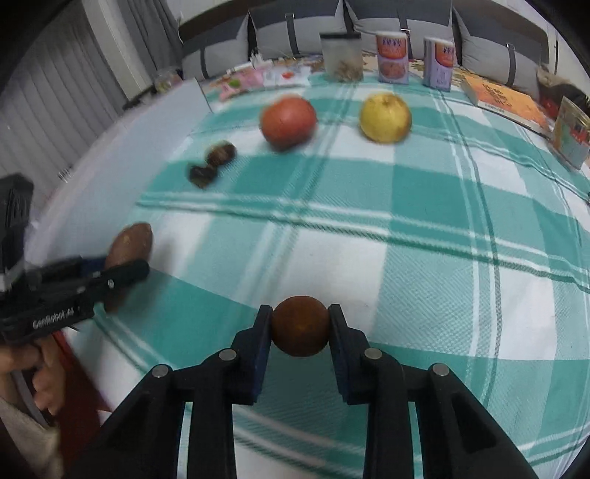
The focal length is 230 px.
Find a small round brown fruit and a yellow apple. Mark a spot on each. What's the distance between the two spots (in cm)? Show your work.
Small round brown fruit: at (300, 327), depth ≈ 9.9 cm
Yellow apple: at (385, 118), depth ≈ 19.8 cm
Difference in the image plane ≈ 20.0 cm
Depth difference = 19.8 − 9.9 = 9.9 cm
Total distance = √(difference in the image plane² + depth difference²) = √(20.0² + 9.9²) = 22.3 cm
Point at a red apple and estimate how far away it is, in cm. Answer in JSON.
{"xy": [289, 121], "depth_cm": 20.9}
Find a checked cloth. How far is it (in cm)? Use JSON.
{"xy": [443, 220], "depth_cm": 16.4}
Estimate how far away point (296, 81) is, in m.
0.380
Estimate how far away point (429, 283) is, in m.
0.142
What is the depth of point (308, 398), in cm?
12.2
